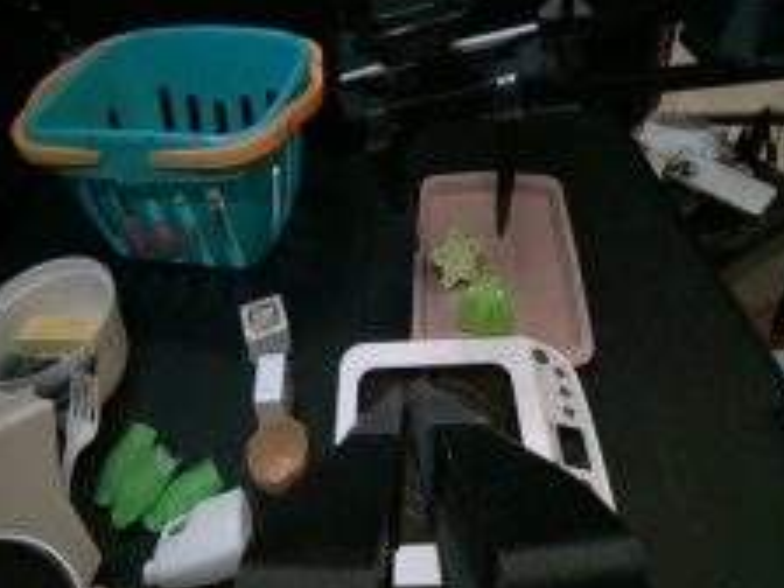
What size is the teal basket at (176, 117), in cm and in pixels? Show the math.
Actual size ~ 23.8 cm
Edges: (12, 128), (298, 152)
Apparent size = sqrt((298 - 12)**2 + (152 - 128)**2) = 287 px
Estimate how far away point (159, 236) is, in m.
0.486
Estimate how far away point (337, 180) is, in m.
0.584
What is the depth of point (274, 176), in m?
0.467
